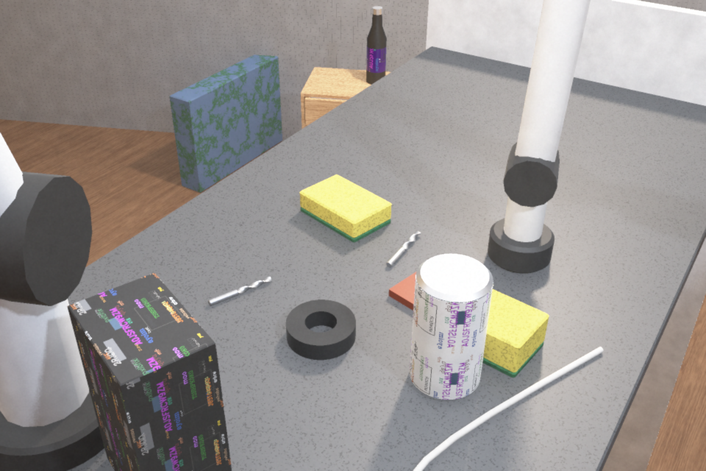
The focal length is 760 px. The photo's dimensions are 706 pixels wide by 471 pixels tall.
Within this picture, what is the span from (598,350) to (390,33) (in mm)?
2259

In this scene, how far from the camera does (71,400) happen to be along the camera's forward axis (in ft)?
2.051

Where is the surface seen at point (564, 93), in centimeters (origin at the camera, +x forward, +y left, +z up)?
(74.4, -20.7, 13.9)

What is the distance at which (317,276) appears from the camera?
0.845 metres

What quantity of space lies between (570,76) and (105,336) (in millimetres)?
491

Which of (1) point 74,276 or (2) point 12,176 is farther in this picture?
(1) point 74,276

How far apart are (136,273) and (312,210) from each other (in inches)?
8.79

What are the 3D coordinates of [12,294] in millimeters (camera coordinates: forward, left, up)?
(524, 235, -40)

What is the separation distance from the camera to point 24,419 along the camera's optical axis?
0.612 metres

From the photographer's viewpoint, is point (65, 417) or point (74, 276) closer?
point (74, 276)

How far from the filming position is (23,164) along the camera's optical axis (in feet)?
9.752

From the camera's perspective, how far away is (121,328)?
0.522 m

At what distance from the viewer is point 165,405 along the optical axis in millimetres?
509

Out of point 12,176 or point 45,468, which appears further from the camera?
point 45,468

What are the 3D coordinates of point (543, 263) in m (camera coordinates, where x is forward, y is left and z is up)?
(0.846, -0.212, -0.031)

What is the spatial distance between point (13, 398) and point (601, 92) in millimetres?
1026

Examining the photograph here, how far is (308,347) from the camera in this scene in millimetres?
727

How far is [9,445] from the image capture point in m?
0.601

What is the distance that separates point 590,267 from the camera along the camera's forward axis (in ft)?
2.825

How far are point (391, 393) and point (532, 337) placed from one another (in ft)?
0.465

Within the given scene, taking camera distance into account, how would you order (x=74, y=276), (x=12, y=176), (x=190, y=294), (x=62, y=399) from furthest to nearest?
(x=190, y=294) > (x=62, y=399) > (x=74, y=276) > (x=12, y=176)

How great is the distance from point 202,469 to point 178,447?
0.124 feet

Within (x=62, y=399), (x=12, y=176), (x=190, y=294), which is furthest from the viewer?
(x=190, y=294)
